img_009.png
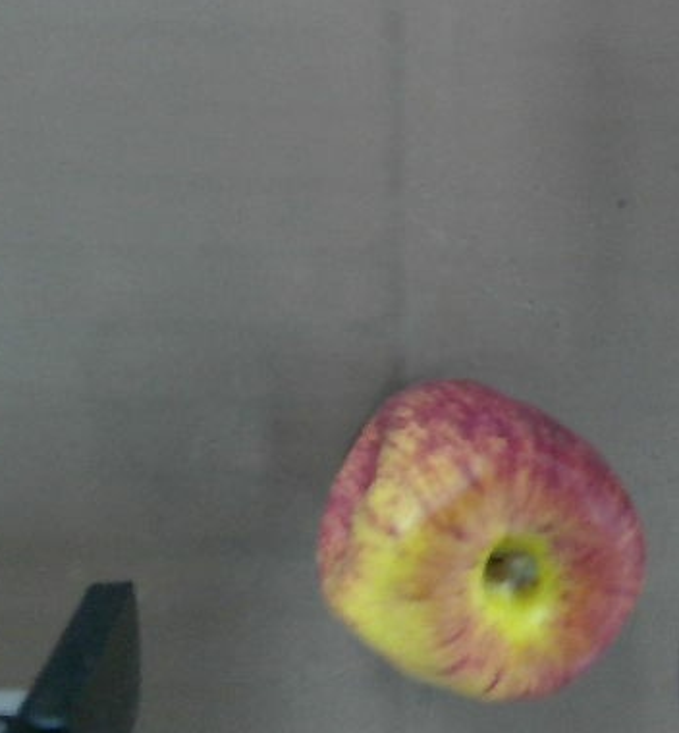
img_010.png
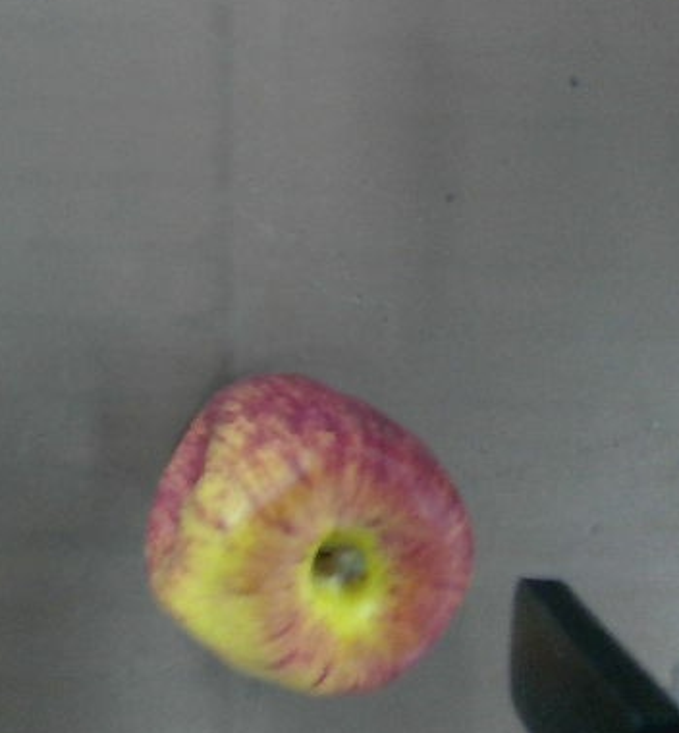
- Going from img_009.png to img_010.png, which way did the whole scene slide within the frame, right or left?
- left
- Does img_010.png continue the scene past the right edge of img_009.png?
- yes
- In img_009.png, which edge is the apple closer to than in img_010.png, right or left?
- right
